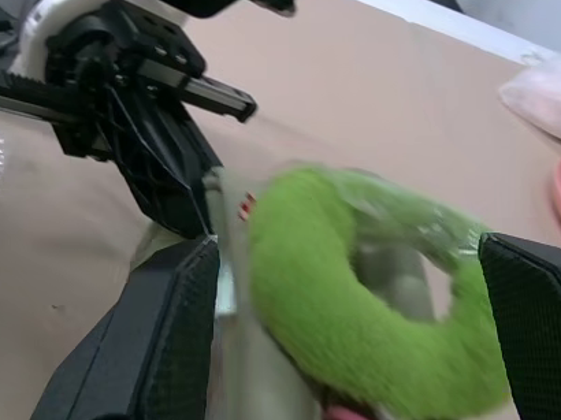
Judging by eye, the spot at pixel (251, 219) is 15 cm from the camera.
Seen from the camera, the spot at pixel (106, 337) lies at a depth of 7 cm.
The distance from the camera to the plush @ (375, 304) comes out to 14 cm.
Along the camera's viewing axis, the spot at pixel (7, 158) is 33 cm out.
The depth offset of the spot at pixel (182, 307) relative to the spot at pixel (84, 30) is -12 cm.
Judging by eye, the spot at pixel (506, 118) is 62 cm from the camera.
